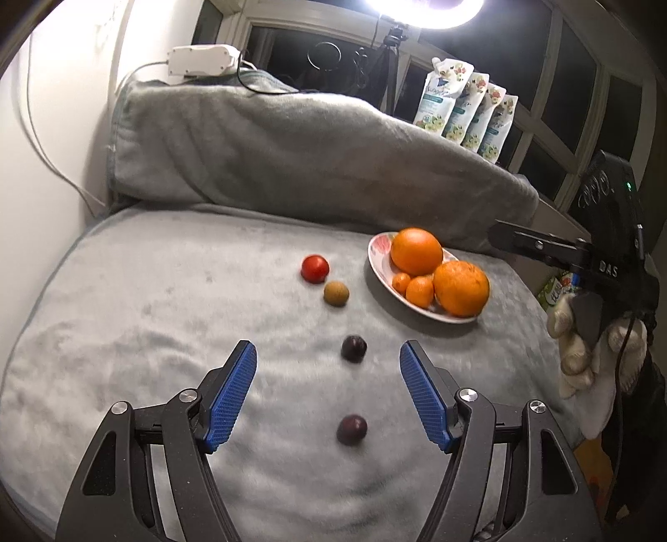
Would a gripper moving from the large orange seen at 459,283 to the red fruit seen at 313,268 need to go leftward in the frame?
Yes
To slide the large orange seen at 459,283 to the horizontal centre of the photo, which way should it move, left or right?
Left
